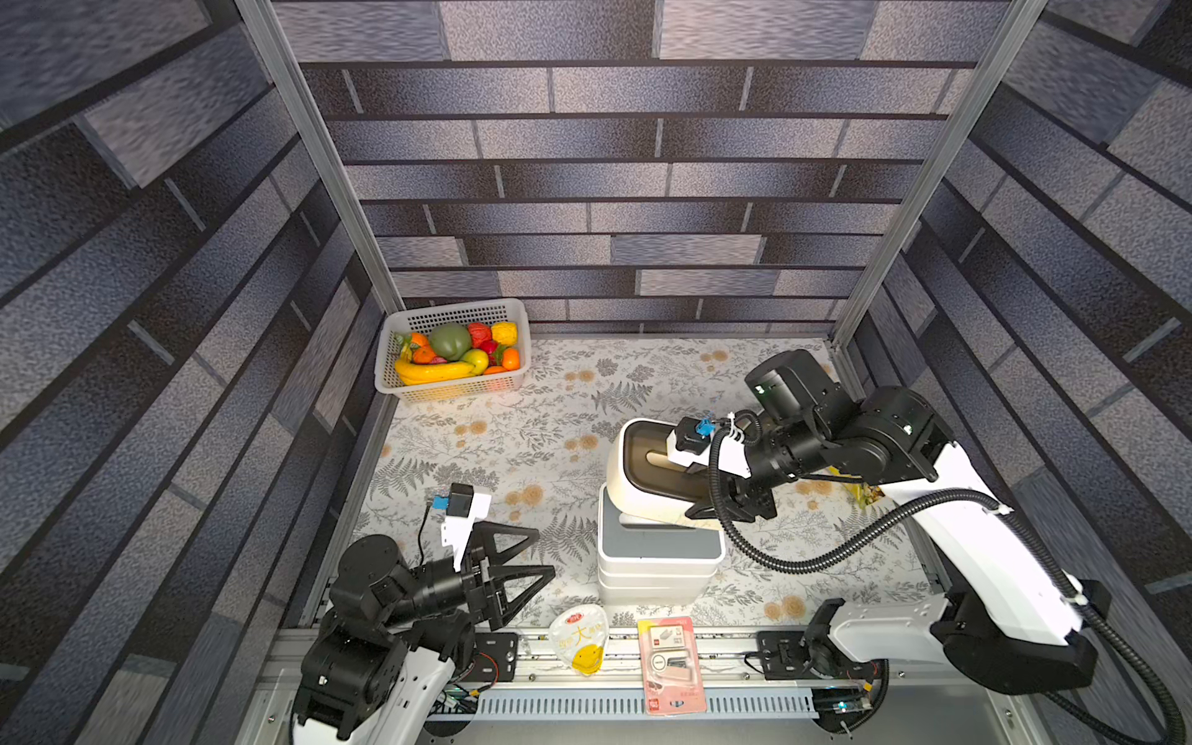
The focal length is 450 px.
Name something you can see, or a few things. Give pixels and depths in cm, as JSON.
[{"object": "red toy fruit", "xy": [480, 333], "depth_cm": 114.5}, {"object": "yellow toy banana", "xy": [408, 372], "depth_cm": 105.6}, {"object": "white yellow snack pouch", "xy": [578, 634], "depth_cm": 69.8}, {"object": "white slotted cable duct", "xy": [591, 704], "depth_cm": 72.1}, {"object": "yellow toy pepper", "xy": [505, 333], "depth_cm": 116.8}, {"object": "pink stapler blister pack", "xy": [669, 649], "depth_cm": 75.1}]
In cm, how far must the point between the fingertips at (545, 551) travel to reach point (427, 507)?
15.7
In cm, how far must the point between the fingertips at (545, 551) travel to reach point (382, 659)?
20.2
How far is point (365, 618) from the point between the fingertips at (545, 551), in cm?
20.7
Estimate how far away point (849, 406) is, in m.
0.453
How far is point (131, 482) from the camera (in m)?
0.527
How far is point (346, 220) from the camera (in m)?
0.972
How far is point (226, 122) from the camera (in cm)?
65.9
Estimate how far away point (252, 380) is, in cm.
71.6
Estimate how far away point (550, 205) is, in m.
0.993
